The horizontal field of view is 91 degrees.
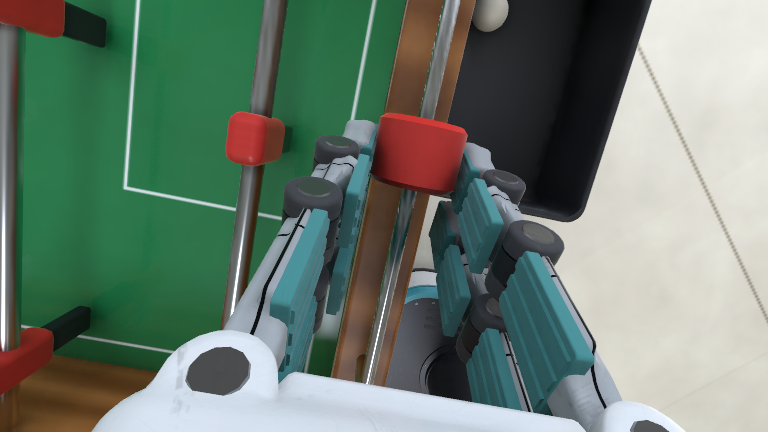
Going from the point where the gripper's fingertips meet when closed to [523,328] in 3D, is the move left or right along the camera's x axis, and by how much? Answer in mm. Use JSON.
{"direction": "right", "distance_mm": 23}

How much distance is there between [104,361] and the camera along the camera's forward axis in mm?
353

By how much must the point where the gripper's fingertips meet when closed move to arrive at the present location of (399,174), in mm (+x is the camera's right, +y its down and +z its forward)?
(-3, -11, -18)

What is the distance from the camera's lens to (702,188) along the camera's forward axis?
1.108m

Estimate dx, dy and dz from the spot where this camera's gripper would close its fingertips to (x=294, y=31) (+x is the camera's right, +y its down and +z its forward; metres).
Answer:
(-0.080, -0.142, 0.149)

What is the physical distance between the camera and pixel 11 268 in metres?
0.247

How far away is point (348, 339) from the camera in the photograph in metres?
0.200

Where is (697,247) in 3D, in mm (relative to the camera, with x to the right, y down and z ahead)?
(955, 96, 1146)

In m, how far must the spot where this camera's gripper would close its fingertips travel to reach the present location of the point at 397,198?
0.037

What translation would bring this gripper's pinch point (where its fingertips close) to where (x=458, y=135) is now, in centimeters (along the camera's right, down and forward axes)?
(1.7, -2.4, -1.7)

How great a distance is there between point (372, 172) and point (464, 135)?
0.036 metres

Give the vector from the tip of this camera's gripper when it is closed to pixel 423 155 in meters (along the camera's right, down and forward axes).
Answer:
(0.005, -0.017, -0.020)

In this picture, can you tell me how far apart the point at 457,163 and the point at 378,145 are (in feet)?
0.097

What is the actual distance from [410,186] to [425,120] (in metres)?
0.023

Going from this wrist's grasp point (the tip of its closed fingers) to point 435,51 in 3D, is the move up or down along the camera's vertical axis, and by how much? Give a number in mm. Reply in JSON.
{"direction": "up", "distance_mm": 55}

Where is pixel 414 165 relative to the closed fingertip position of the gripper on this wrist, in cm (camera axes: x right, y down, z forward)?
(0.2, -1.3, -1.9)

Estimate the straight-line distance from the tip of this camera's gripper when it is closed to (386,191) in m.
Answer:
0.037

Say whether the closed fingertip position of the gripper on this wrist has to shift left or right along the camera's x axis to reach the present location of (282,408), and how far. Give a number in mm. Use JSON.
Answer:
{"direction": "left", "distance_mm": 21}

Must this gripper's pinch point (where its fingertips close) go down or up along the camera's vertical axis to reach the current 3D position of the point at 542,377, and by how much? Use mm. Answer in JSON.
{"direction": "down", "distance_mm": 36}

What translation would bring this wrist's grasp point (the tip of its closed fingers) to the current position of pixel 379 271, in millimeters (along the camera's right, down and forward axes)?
(-11, 32, 44)
